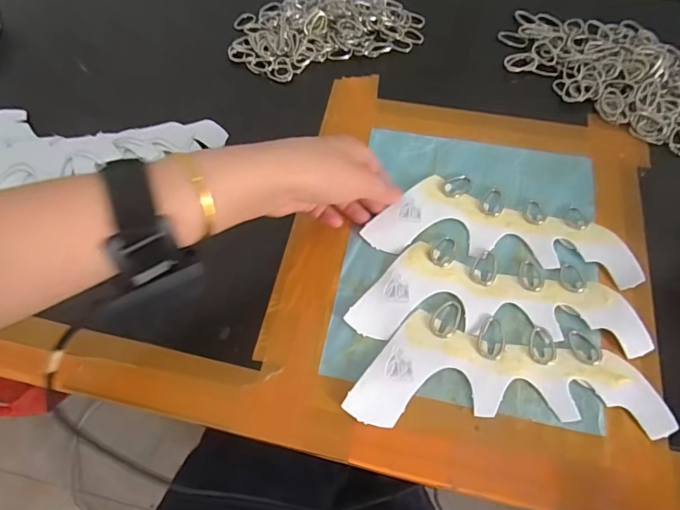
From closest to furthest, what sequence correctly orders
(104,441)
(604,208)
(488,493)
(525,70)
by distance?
(488,493) → (604,208) → (525,70) → (104,441)

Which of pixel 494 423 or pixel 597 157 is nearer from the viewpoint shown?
pixel 494 423

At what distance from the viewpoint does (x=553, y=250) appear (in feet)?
1.25

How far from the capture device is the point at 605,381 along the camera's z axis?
33.0 centimetres

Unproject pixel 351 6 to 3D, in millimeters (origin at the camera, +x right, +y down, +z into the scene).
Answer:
(14, -284, 522)

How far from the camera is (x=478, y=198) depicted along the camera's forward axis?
412mm

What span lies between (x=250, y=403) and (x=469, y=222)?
0.23 metres

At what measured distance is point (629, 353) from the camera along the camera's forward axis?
13.42 inches

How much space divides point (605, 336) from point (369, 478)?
0.937 feet

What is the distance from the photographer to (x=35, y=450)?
984 mm

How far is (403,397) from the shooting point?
32.5 cm

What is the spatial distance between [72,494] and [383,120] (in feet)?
3.26

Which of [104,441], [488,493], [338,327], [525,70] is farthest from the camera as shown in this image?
[104,441]

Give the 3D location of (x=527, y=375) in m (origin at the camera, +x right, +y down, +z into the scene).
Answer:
(0.136, 0.088, 0.333)

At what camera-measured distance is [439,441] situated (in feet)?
1.03

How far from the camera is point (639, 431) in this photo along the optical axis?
0.32 meters

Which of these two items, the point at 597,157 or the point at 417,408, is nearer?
the point at 417,408

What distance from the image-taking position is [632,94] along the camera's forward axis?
451 millimetres

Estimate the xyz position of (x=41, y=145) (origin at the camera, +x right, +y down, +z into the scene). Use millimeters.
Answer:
(-274, -100, 421)

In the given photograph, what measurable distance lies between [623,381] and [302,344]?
0.766 ft

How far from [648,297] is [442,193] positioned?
0.18 meters

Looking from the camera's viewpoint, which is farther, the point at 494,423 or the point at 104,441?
the point at 104,441

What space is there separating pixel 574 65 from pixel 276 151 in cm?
37.2
